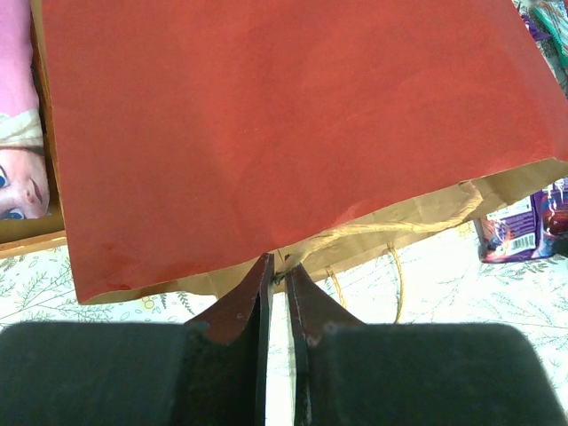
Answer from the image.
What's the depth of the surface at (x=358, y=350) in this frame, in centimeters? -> The camera is 3.3 cm from the surface at (x=358, y=350).
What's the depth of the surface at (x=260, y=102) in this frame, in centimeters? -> The camera is 19.4 cm from the surface at (x=260, y=102).
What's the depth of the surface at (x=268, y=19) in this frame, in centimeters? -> The camera is 20.3 cm from the surface at (x=268, y=19).
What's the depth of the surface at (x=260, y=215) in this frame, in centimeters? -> The camera is 17.2 cm from the surface at (x=260, y=215).
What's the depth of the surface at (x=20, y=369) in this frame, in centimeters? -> The camera is 3.1 cm from the surface at (x=20, y=369).
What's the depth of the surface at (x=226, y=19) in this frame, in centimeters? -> The camera is 20.5 cm from the surface at (x=226, y=19).
